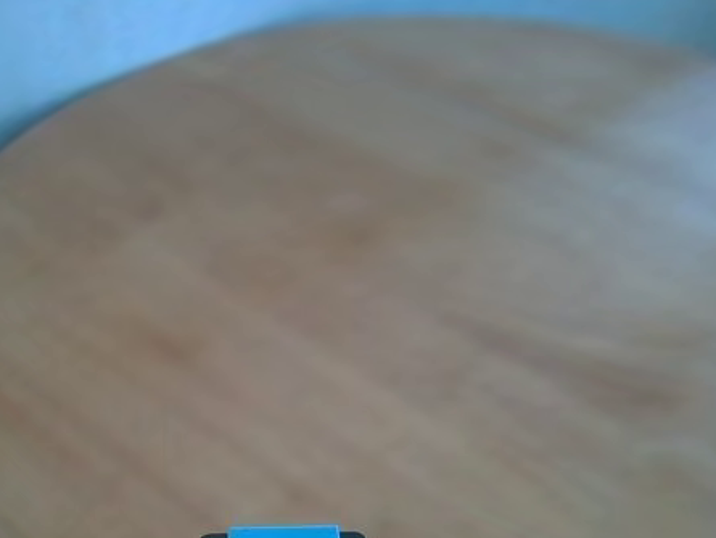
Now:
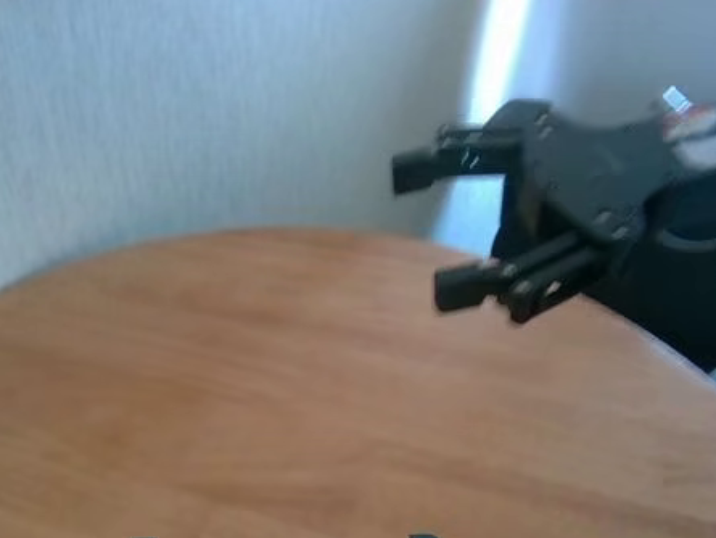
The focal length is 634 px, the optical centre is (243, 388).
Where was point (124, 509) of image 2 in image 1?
[364, 324]
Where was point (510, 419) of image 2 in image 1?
out of view
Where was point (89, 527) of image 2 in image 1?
[318, 333]
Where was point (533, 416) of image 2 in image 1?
out of view
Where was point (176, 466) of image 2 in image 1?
[435, 289]
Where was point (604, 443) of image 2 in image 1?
out of view
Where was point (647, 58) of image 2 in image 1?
out of view
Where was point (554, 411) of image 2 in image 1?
out of view
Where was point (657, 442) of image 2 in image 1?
out of view
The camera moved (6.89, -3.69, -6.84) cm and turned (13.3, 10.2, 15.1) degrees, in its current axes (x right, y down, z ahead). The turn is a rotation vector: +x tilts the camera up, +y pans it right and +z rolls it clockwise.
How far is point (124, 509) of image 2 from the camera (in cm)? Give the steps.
In image 1: (364, 324)
Lens distortion: small
With the camera's turn undone = (364, 324) rotated by (-13.3, -10.2, -15.1) degrees = (249, 456)
Disparity in x = 249 − 124 = 125 px
Pixels from centre = 249 − 243 = 6 px
Depth = (focal length × move right − pixels from centre × move ahead) ÷ disparity = (634 × 6.89 − 6 × (-6.84)) ÷ 125 = (4368.26 − (-41.04)) ÷ 125 = 4409.3 ÷ 125 = 35.3 cm
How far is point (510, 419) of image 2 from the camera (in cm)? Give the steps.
In image 1: out of view, so can't triangulate
Depth ≈ 38.1 cm
